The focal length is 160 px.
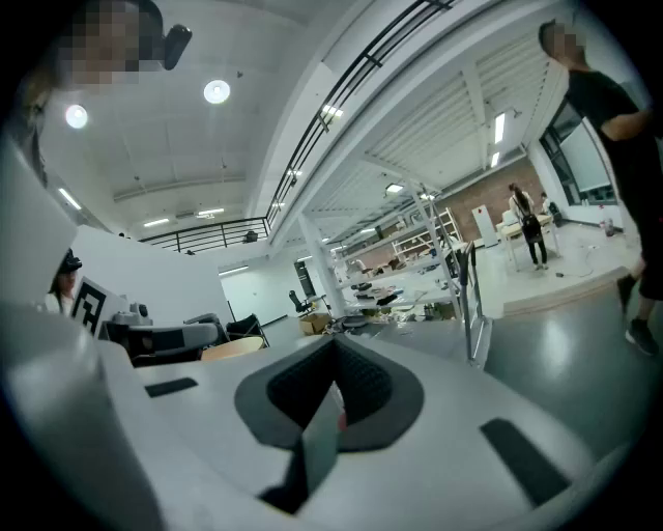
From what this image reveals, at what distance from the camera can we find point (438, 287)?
1763 millimetres

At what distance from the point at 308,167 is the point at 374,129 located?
1245mm

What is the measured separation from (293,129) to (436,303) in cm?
495.6

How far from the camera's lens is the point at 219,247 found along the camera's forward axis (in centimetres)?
434.1

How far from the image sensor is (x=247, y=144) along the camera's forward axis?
403.8 centimetres

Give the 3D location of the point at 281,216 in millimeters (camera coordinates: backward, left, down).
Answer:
(-3599, 1251, -1037)

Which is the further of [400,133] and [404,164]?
[404,164]

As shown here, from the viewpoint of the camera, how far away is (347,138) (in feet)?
5.629

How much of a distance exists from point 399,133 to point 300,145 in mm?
1906

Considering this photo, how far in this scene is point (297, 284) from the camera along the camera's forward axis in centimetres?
673.1

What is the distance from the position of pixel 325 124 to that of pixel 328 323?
347.3cm

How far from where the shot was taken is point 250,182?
5531 millimetres

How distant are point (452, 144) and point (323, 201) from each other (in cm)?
312.7

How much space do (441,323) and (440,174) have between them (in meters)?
4.461

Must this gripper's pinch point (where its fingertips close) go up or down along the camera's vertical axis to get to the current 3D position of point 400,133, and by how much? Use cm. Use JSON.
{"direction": "up", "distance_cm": 199.6}

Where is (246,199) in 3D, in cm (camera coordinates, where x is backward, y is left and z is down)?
(-668.2, 418.0, -285.9)

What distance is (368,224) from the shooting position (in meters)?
2.686

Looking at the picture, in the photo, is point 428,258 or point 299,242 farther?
point 299,242

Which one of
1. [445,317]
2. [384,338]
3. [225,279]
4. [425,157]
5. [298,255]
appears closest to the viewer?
[384,338]

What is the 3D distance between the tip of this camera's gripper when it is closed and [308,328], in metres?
2.999

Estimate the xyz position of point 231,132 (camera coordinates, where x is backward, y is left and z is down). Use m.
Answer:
(-3.328, 2.969, -3.713)

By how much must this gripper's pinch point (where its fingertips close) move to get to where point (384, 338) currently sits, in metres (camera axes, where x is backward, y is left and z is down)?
(-1.322, -0.527, 0.745)

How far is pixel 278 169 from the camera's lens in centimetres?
480.8

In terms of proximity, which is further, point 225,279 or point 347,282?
point 225,279

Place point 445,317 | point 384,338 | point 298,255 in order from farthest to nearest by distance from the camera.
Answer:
point 298,255 → point 445,317 → point 384,338

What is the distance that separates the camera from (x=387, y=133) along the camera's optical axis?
6.185ft

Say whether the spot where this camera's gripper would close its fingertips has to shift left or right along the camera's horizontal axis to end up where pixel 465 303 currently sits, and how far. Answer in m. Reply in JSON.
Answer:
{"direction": "right", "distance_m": 0.676}
